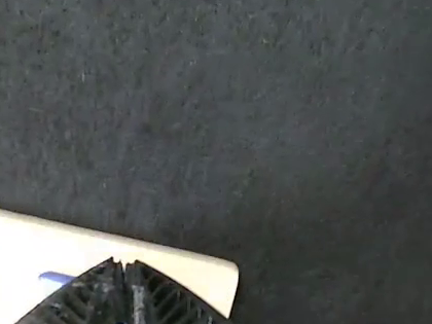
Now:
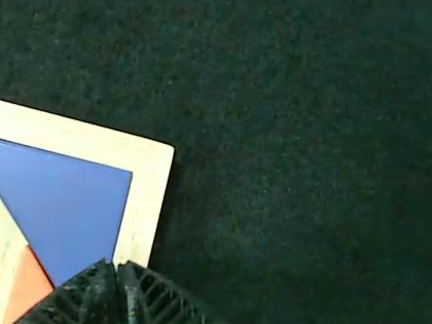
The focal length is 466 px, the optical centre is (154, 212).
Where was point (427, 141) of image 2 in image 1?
out of view
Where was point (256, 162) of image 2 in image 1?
[329, 271]
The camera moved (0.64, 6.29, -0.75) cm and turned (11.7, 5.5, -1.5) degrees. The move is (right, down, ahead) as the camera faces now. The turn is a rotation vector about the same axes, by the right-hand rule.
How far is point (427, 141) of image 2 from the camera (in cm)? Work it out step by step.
In image 1: out of view, so can't triangulate
Estimated depth ≈ 15.0 cm
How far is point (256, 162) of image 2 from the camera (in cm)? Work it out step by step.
In image 1: (329, 271)
Lens distortion: small
Corrected for the turn = (329, 271) rotated by (-11.7, -5.5, 1.5) degrees = (284, 372)
Shift in y = 372 − 162 = 210 px
Pixels from centre = 372 − 212 = 160 px
Depth = (focal length × move down − pixels from centre × move ahead) / shift = (466 × 6.29 − 160 × (-0.75)) / 210 = (2931.14 − (-120)) / 210 = 3051.14 / 210 = 14.5 cm
